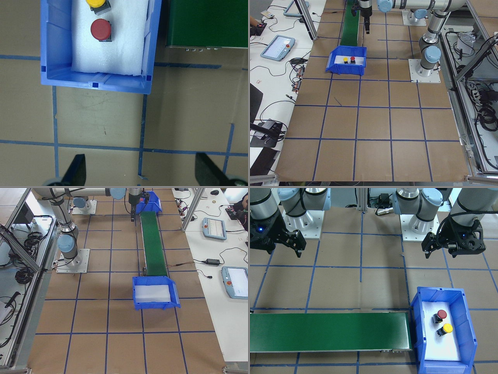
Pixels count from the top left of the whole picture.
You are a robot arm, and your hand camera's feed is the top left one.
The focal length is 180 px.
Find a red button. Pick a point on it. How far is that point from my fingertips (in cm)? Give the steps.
Where the fingertips would meet: pixel (138, 158), depth ≈ 16.0 cm
Red button: pixel (101, 29), depth ≈ 33.2 cm
Ahead = object depth - fingertip depth = 33.2 - 16.0 = 17.2 cm
Right of the fingertips ≈ -5.6 cm
Down from the fingertips ≈ -17.6 cm
Distance = √(ahead² + right² + down²) = √(17.2² + (-5.6)² + (-17.6)²) = 25.2 cm
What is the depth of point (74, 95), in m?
0.473
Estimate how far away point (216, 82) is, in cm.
45.6
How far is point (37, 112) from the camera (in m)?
0.485
